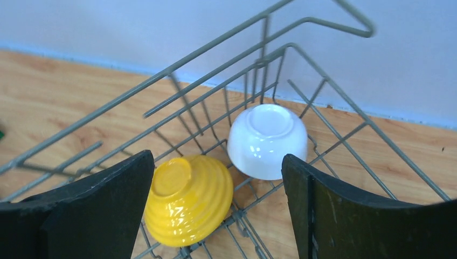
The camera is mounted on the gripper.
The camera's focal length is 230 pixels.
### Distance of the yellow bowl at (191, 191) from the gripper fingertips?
0.125 m, roughly.

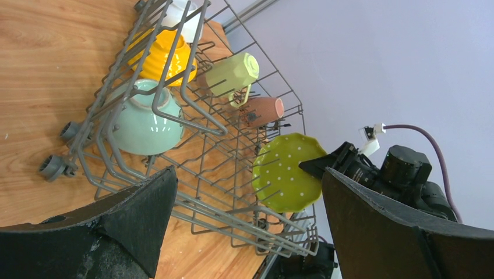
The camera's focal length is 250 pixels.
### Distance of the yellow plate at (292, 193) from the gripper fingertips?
0.435 m, roughly.

